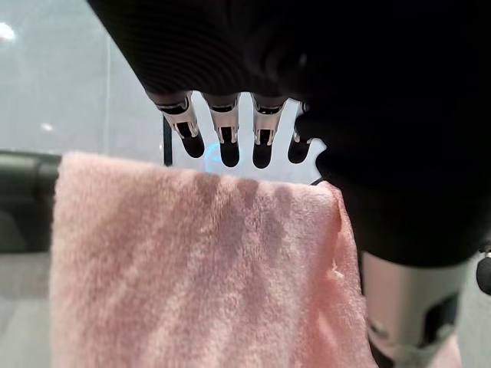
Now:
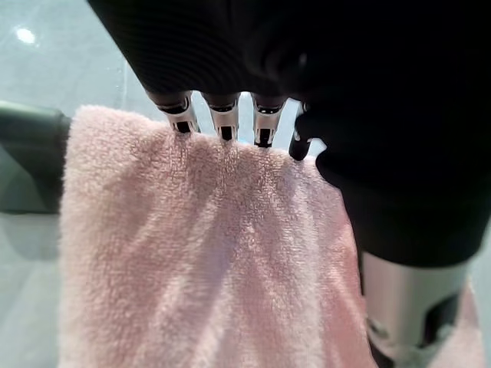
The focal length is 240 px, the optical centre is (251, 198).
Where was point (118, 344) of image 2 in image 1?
out of view
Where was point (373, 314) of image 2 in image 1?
on the gripper
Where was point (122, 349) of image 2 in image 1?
out of view
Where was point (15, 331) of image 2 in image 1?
out of view
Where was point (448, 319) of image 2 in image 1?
on the gripper
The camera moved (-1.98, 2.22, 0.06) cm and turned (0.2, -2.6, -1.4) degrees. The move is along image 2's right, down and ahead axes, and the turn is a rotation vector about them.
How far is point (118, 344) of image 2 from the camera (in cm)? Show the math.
Same point in image 1: out of view, so can't triangulate
Depth: about 13.5 cm
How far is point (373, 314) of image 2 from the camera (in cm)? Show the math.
Same point in image 1: it moves with the camera, so can't triangulate
Depth: about 8.3 cm
